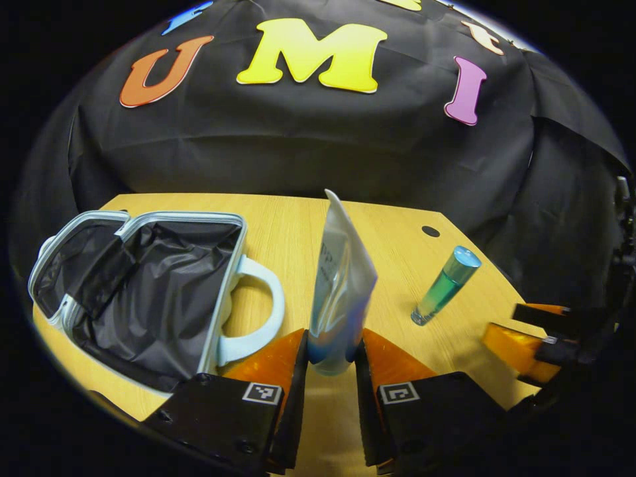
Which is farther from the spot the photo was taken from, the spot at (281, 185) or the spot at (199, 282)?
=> spot at (281, 185)
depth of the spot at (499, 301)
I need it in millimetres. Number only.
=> 290
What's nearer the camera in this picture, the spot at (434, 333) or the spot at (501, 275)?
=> spot at (434, 333)
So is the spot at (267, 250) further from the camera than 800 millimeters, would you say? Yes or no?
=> no
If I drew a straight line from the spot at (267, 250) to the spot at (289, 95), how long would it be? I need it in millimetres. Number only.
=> 409
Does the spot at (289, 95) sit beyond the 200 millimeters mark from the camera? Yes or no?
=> yes
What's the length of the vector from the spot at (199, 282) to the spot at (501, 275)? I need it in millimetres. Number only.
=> 618
